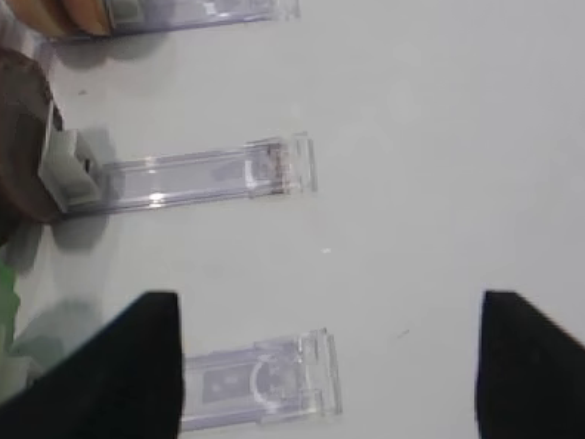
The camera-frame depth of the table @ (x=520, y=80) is 43.6 centimetres.
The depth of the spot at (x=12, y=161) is 35.6 centimetres.
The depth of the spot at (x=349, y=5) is 49.0 centimetres.
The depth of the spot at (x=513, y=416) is 10.3 centimetres.
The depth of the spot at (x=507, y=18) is 46.8 centimetres.
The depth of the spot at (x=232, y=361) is 35.0 centimetres.
